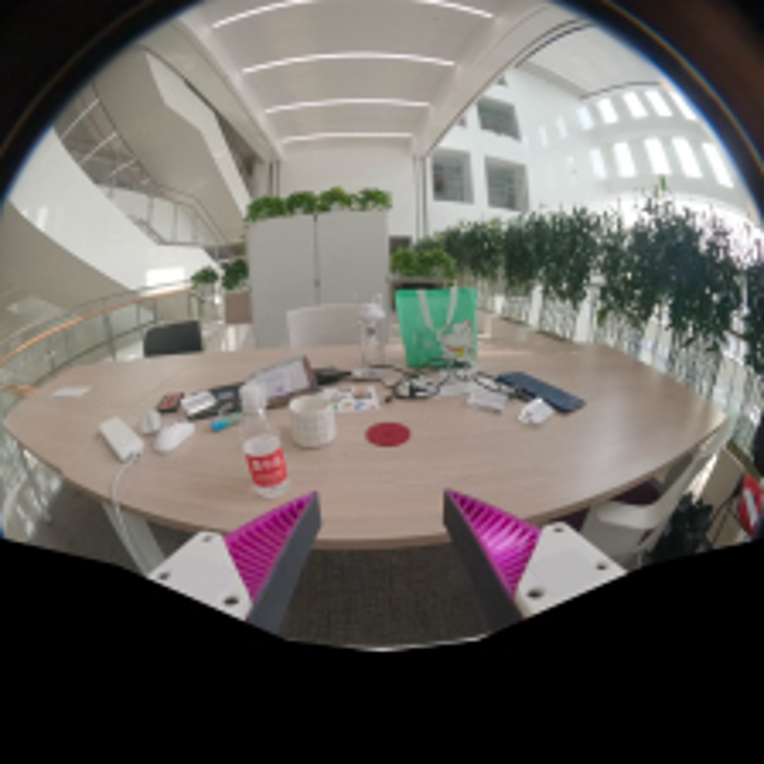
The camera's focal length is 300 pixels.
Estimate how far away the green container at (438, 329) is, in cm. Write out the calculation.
Physical size ~ 24.3 cm
Edges: (401, 329), (476, 325)
Size in the image = sqrt((476 - 401)**2 + (329 - 325)**2) = 75 px
Depth = focal length * physical size / size in the image = 300 * 24.3 / 75 = 97.2 cm
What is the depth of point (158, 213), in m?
3.343
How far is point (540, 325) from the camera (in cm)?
342.1
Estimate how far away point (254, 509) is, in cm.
38.8
